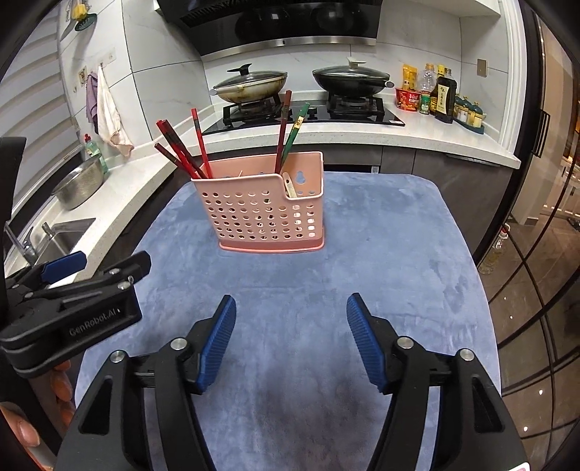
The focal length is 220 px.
Tell me the distance from the viewpoint to pixel (144, 117). Use inches.
23.3

Determine whether pixel (449, 268) or pixel (305, 408) is closer to the camera.
pixel (305, 408)

Depth reading at pixel (294, 387)? Use inches.
8.8

What's the range from the camera to pixel (206, 242)? Use inches.
16.0

Distance, pixel (206, 242) to pixel (449, 268)? Use inches.
17.3

What distance is pixel (231, 120) from the camera at? Use inches.
31.4

i need the depth for pixel (433, 76)
Use inches.
28.2

